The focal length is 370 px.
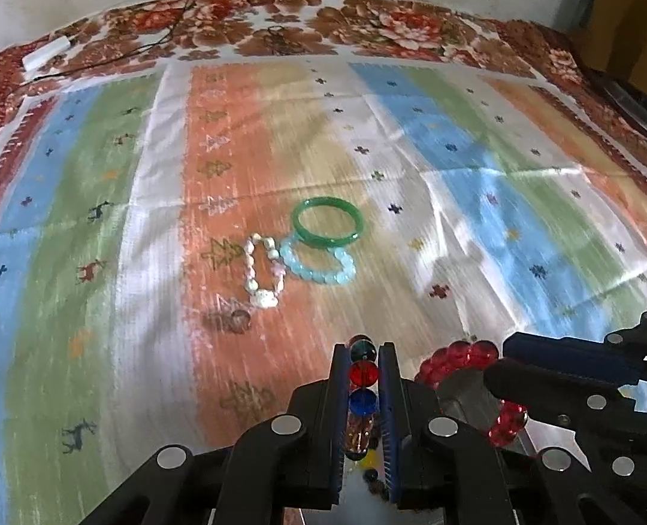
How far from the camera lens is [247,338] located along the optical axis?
0.29 metres

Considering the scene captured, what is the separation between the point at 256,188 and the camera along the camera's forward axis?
411mm

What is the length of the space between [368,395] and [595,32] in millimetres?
1300

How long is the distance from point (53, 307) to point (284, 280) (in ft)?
0.76

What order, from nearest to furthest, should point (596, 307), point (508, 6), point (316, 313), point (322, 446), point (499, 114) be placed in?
1. point (322, 446)
2. point (316, 313)
3. point (596, 307)
4. point (499, 114)
5. point (508, 6)

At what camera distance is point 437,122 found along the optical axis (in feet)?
1.84

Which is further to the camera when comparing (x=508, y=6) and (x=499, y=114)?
(x=508, y=6)

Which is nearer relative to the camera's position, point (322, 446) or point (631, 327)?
point (322, 446)

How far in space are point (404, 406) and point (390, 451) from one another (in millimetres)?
14

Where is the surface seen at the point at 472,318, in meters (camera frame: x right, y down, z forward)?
(0.136, 0.052, 0.316)

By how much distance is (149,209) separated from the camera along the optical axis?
0.38 metres

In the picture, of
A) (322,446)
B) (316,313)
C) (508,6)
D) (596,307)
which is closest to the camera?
(322,446)

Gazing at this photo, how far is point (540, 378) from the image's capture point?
0.11 m

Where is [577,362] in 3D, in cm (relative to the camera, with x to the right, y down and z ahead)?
(9.3, 3.7, 10.9)

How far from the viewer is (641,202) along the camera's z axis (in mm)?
512

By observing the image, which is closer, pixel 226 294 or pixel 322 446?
pixel 322 446

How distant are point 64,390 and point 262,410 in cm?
17.0

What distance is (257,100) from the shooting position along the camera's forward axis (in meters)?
0.55

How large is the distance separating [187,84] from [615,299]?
2.422 ft

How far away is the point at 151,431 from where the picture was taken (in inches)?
8.96

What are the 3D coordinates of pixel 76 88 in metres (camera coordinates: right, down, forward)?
(-0.514, -0.349, 0.566)

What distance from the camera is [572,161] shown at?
1.830ft

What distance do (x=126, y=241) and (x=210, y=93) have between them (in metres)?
0.34
